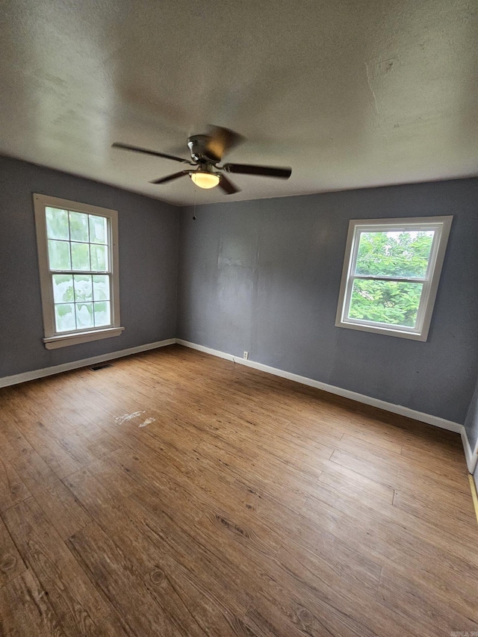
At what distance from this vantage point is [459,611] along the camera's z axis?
3.83ft

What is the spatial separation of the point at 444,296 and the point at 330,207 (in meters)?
1.58

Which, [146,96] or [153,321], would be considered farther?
[153,321]

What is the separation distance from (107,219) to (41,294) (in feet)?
4.41

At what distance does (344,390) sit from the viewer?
3.20 metres

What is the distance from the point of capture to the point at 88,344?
3.66 metres

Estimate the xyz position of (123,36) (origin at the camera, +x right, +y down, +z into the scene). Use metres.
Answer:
(-0.51, -1.25, 1.12)

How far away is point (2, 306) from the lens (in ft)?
9.19

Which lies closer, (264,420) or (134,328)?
(264,420)

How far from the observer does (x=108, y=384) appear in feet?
10.3

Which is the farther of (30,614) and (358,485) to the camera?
(358,485)

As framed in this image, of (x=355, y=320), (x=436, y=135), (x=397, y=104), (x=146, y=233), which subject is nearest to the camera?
(x=397, y=104)

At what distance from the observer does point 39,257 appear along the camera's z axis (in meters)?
2.97

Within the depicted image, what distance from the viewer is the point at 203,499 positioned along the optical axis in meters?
1.66

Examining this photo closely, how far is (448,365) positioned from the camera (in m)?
2.59

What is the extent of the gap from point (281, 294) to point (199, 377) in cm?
163

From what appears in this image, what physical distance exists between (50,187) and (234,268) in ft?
8.19

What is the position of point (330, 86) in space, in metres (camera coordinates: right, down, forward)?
(0.48, -1.22, 1.33)

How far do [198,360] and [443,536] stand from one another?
131 inches

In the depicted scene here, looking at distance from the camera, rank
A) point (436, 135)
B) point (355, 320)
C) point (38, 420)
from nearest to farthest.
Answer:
point (436, 135), point (38, 420), point (355, 320)

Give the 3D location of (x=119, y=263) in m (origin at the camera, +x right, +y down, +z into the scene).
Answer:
(-1.79, -0.82, 3.82)

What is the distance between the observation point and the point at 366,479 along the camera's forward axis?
1.93 metres

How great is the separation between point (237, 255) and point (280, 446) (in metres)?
2.76
